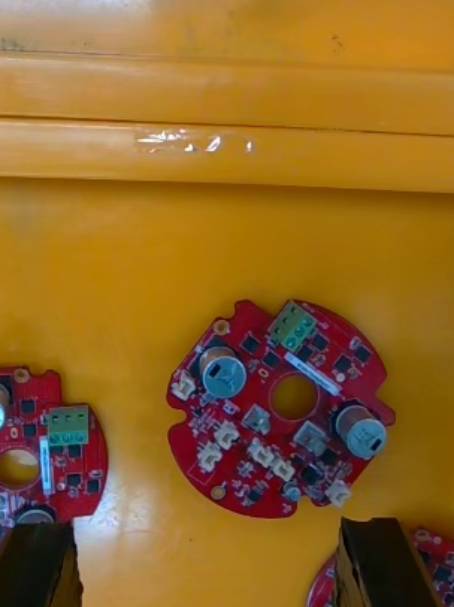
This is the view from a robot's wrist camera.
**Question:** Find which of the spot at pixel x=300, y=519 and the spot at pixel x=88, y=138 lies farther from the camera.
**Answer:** The spot at pixel x=300, y=519.

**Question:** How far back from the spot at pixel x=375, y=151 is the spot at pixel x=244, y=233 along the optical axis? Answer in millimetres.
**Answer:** 71 mm.

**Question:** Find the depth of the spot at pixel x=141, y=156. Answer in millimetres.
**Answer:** 151 mm.

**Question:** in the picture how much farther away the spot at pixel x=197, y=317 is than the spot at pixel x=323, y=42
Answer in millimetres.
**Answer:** 31 mm.

